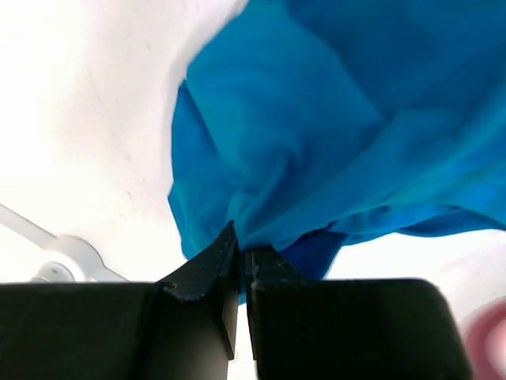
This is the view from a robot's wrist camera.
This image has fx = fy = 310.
Depth-wise, along the approach, the blue cloth at (316, 134) lies in front of the fingers by 3.1 inches.
Relative to the end effector, the blue cloth at (316, 134) falls on the right.
